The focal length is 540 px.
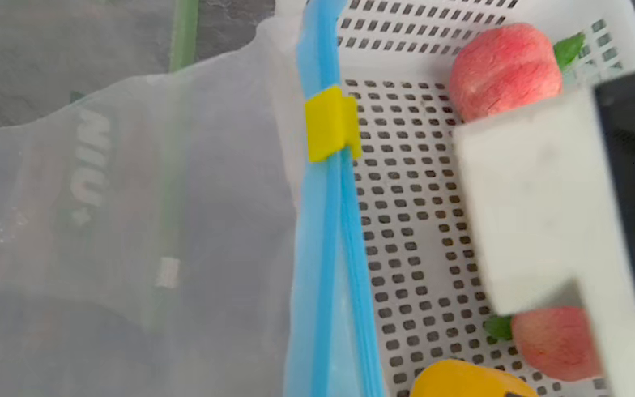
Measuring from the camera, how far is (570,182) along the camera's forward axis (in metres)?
0.087

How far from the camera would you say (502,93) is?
0.372 metres

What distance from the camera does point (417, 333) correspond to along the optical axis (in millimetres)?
348

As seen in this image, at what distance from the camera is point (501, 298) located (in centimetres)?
9.2

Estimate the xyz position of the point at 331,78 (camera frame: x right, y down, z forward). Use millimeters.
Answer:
(3, -24, 123)

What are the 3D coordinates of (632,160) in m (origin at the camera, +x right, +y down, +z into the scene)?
(0.046, -0.005, 0.084)

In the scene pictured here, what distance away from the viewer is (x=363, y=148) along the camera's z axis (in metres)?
0.382

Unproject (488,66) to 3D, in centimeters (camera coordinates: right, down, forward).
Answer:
(11.1, -8.0, 37.5)

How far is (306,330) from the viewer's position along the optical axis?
0.108 metres

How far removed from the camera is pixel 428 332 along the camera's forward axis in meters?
0.352

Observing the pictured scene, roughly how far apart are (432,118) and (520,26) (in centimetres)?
7.9

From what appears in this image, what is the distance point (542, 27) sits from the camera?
407mm

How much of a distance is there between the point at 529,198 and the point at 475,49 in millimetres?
316

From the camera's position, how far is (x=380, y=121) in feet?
1.305
